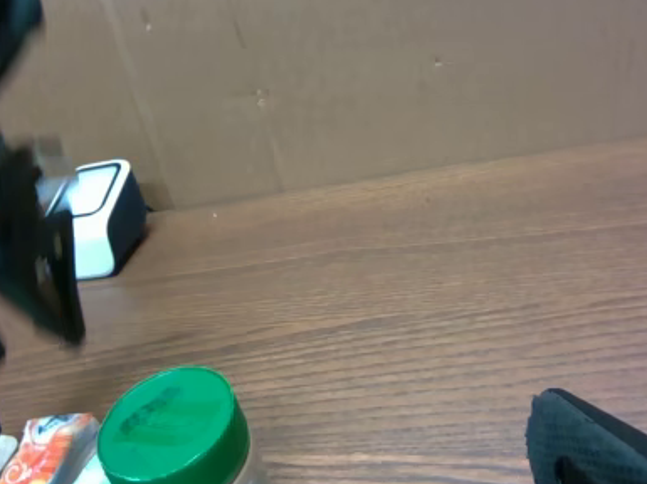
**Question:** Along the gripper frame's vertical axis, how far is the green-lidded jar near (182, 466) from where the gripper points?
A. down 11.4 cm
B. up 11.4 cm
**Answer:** A. down 11.4 cm

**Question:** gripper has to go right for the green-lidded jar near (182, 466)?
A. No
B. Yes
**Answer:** A. No

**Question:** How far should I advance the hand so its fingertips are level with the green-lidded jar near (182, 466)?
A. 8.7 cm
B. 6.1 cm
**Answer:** A. 8.7 cm

